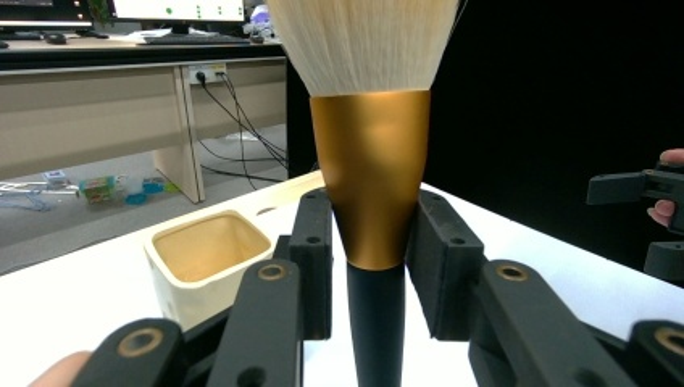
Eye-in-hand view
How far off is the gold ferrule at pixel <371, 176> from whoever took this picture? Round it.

0.08 m

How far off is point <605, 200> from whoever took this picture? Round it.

0.30 m

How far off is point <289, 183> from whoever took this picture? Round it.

0.65 m

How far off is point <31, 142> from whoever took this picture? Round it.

1.27 m

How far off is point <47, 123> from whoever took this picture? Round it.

1.28 m

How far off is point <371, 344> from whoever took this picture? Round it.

0.10 m

